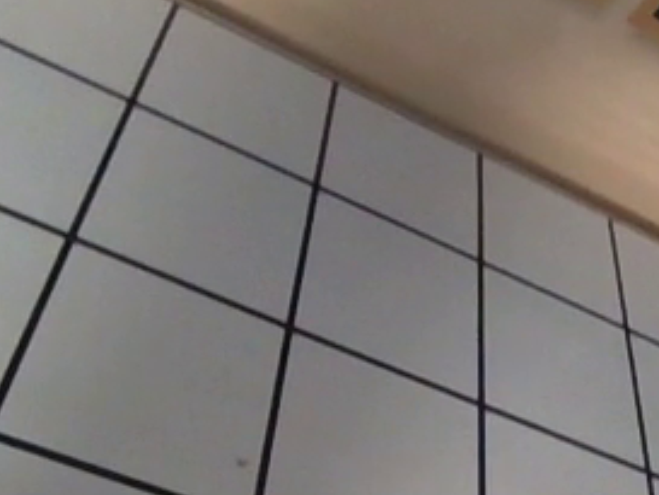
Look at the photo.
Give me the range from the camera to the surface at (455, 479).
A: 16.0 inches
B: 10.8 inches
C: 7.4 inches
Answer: A
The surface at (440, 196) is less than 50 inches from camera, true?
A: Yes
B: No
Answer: A
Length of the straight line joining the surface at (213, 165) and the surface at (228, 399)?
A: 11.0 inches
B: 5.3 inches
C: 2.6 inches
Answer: B
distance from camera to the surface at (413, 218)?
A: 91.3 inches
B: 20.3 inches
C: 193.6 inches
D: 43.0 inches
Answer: B
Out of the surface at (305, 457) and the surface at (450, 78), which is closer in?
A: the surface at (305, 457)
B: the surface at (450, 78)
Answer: A
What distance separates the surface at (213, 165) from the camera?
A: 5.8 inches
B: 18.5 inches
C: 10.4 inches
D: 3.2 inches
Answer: B
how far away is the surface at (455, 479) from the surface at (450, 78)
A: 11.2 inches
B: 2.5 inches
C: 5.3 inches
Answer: A
